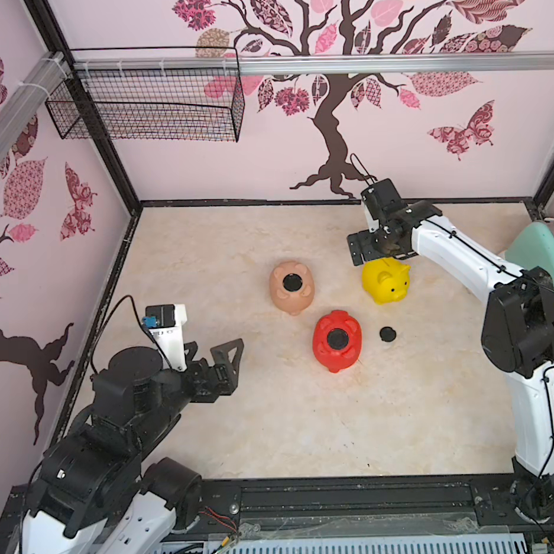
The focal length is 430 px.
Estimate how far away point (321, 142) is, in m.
1.129
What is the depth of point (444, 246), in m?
0.652
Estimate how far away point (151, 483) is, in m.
0.648
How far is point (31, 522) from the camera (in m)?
0.426
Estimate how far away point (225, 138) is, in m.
0.890
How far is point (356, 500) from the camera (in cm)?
77.0
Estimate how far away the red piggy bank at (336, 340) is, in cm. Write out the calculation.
Edges: (311, 340), (362, 340)
Physical size ≈ 10.4 cm
Size in the image = 362 - 311 = 51 px
Depth = focal length · physical size / size in the image = 430 · 10.4 / 51 = 87.7 cm
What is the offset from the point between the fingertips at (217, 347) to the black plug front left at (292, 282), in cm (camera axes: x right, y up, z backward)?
9.9, 7.9, -26.8
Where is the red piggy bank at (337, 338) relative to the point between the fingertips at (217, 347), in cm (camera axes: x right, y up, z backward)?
19.6, -2.6, -18.3
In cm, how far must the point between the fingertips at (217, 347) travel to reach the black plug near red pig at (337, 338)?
27.0
